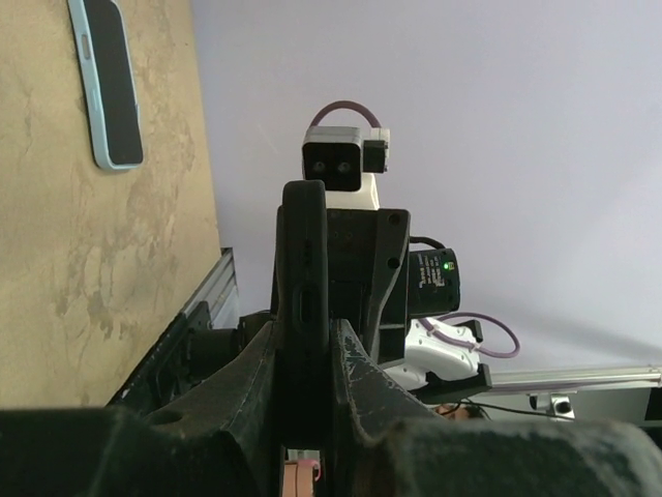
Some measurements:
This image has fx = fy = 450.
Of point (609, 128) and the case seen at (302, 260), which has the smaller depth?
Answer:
The case seen at (302, 260)
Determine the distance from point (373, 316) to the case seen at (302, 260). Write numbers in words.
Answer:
Five inches
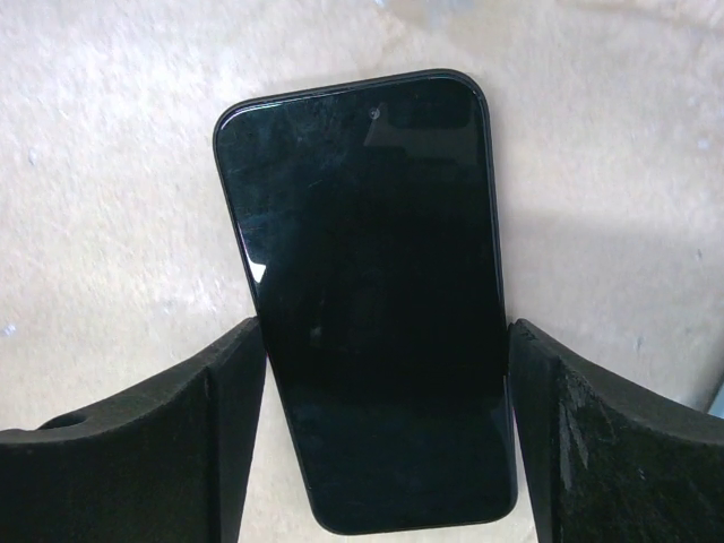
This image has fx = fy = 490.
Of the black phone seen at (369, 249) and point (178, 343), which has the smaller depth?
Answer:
The black phone seen at (369, 249)
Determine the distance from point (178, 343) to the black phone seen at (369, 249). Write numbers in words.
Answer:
Three inches
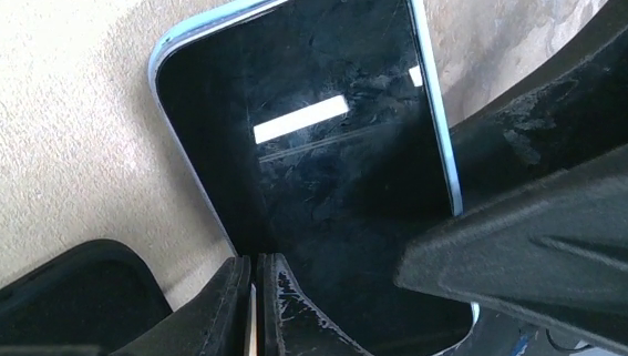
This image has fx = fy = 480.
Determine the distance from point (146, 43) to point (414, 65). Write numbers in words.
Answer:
Three inches
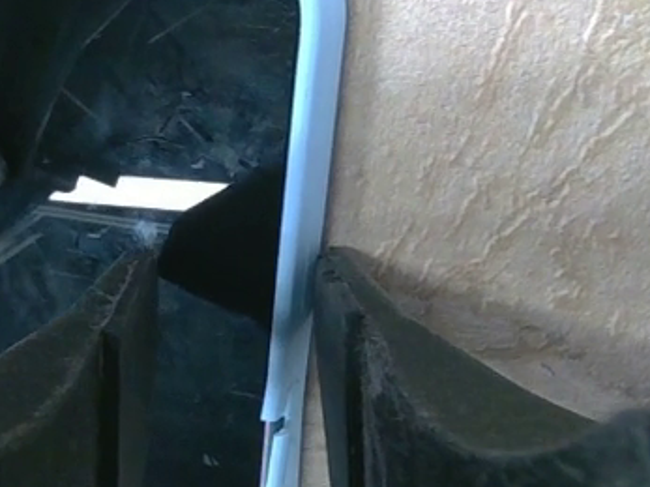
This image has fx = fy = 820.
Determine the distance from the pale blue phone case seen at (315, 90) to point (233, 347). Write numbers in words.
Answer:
Two inches
